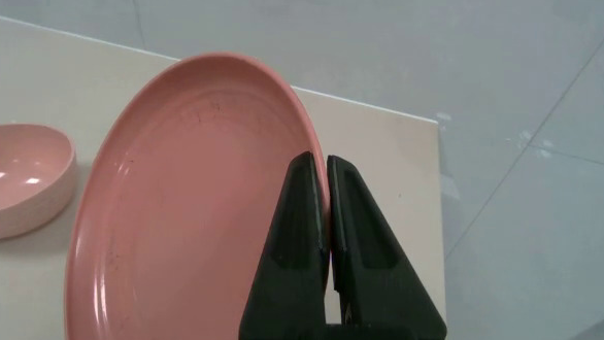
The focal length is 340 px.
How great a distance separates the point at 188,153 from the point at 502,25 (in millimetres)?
540

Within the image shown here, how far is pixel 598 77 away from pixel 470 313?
738 mm

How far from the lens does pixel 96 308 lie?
0.179 meters

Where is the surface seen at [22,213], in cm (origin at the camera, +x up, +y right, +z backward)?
(-4.3, -27.2, -31.8)

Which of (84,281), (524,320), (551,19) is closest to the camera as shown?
(84,281)

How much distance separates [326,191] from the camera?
10.8cm

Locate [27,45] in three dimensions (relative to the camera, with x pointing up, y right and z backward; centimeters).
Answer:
(25.8, -57.0, -68.5)

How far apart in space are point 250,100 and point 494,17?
0.512 metres

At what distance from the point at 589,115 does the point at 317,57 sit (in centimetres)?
47.1

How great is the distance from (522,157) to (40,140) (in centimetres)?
77.2

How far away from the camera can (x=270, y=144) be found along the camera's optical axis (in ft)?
0.501

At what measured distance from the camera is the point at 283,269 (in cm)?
8.2

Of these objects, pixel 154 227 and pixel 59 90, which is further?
pixel 59 90

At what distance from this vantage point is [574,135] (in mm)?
597

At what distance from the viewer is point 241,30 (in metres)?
0.622

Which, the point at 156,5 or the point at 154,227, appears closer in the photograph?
the point at 154,227

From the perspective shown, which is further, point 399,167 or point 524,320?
point 524,320

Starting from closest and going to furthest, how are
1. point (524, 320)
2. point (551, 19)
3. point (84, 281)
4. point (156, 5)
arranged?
point (84, 281)
point (551, 19)
point (156, 5)
point (524, 320)

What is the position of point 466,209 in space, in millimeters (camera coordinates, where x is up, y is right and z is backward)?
(-89, 367, -758)

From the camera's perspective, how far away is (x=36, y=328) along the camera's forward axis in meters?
0.286

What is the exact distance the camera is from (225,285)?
0.495ft

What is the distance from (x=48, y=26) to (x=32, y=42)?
5.6 centimetres

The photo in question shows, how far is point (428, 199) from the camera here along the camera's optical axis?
0.502 m
